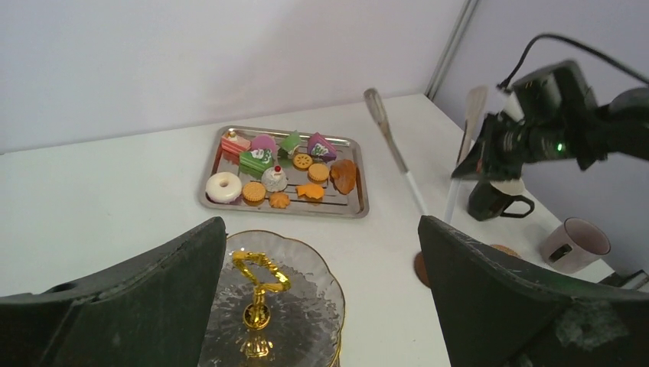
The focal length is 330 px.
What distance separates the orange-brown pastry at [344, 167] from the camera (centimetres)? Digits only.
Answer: 75.4
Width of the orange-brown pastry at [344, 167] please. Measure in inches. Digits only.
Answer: 2.2
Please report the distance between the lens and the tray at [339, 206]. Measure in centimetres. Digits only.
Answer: 70.4
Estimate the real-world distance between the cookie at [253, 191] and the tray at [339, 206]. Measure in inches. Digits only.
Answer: 7.2
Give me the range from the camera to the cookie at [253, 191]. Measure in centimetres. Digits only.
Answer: 67.7
